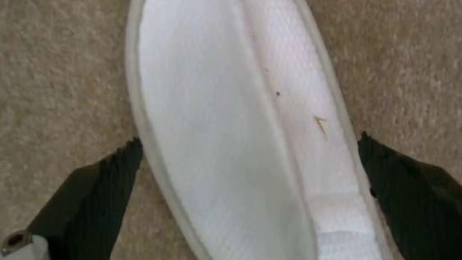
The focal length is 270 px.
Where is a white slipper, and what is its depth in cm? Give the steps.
Position in the image: (239, 111)
Edge pixels: (159, 184), (347, 115)
Size in pixels = sqrt((347 - 159)**2 + (184 - 115)**2) = 200 px
Real size ~ 12.1 cm
Depth = focal length * real size / size in pixels = 270 * 12.1 / 200 = 16.3 cm
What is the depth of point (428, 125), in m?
0.173
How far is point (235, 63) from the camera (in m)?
0.153
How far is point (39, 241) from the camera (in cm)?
7.0
